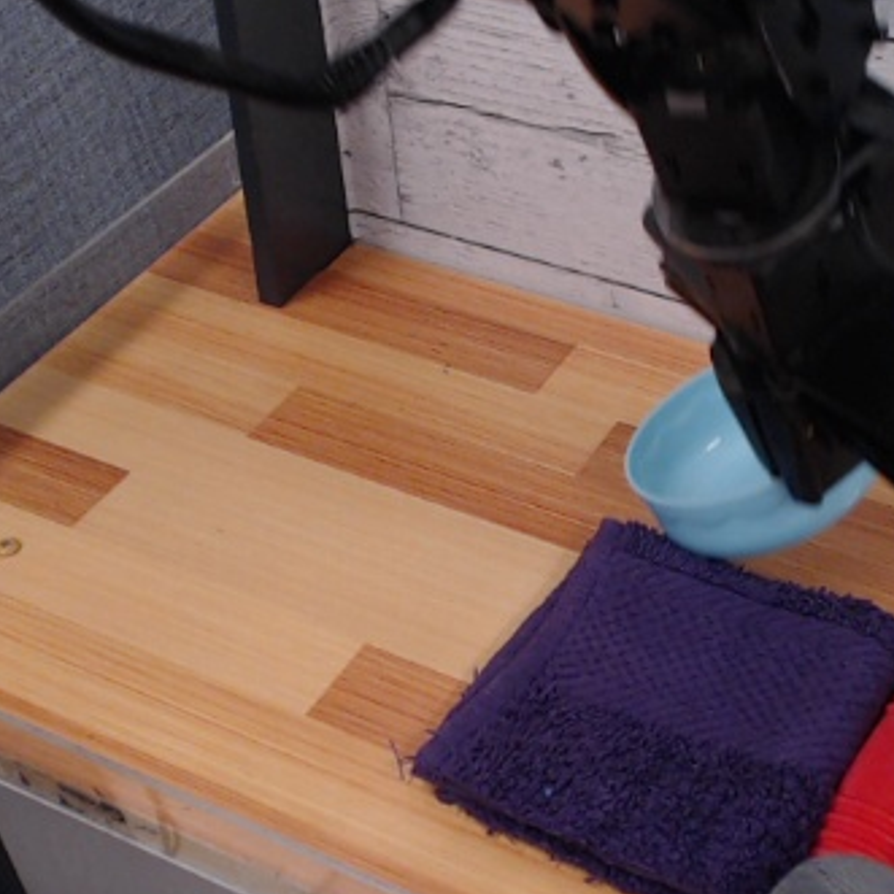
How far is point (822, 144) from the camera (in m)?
0.323
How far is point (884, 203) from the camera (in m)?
0.352
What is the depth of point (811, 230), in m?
0.334
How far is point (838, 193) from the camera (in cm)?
33.7
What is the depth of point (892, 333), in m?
0.367
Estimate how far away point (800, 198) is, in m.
0.334
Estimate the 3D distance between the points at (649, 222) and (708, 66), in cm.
9.3
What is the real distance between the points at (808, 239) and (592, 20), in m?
0.072
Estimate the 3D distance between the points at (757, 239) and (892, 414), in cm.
5.2
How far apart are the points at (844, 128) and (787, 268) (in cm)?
3.3
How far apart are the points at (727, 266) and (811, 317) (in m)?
0.034
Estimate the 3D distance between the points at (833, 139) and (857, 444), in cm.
8.6
